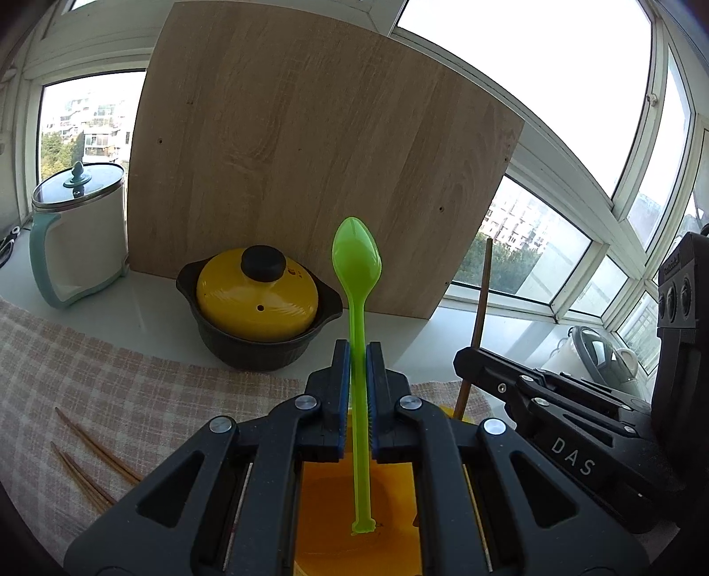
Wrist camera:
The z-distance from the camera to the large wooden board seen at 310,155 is 31.5 cm.
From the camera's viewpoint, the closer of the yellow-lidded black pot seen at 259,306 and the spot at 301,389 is the yellow-lidded black pot seen at 259,306.
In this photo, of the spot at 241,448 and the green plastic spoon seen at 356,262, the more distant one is the green plastic spoon seen at 356,262.
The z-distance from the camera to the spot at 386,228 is 39.4 cm.
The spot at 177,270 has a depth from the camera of 35.5 cm.
